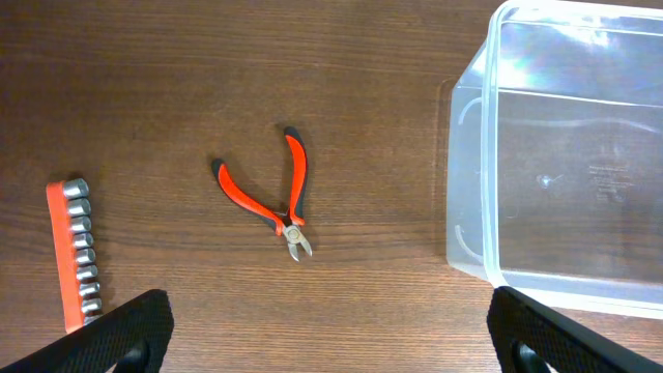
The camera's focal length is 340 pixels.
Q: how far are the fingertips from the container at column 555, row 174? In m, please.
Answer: Approximately 0.283m.
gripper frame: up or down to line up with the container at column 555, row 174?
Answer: Down.
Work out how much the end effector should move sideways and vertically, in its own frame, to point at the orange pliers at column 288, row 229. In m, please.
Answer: Left by 0.035m, down by 0.077m.
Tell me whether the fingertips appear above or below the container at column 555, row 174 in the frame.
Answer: Below.
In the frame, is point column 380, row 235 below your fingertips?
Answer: No.
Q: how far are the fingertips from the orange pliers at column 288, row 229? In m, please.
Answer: Approximately 0.179m.
